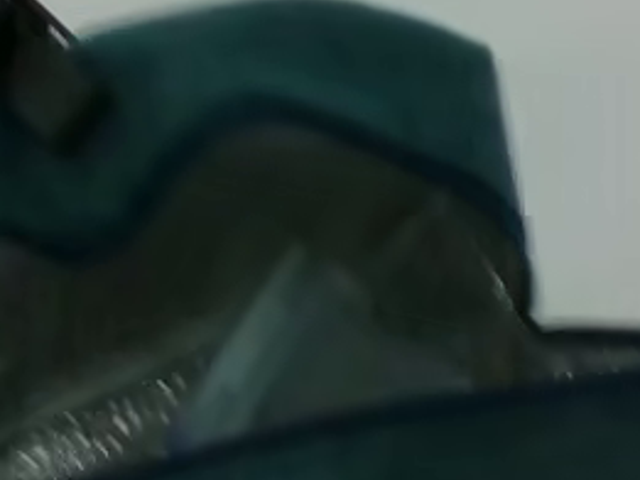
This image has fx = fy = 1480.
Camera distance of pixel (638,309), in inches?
Roughly 23.2 inches
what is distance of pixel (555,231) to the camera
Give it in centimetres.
Roughly 62.5 centimetres
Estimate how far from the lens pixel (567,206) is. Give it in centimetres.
Roughly 63.7 centimetres
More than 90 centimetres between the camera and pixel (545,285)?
No
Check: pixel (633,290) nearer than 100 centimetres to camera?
Yes
